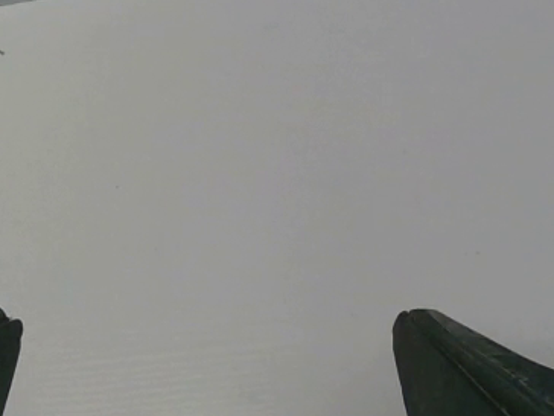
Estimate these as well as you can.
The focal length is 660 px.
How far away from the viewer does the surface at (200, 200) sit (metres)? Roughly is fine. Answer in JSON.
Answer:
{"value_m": 0.50}
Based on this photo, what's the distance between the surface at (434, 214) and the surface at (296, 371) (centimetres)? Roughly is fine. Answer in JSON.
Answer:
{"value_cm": 15}
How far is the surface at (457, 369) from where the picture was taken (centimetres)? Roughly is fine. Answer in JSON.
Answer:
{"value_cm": 11}
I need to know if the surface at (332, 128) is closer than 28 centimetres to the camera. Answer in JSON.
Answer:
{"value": false}
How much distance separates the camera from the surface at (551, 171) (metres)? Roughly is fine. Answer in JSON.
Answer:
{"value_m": 0.48}
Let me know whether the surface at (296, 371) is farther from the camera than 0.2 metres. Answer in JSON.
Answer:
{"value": true}
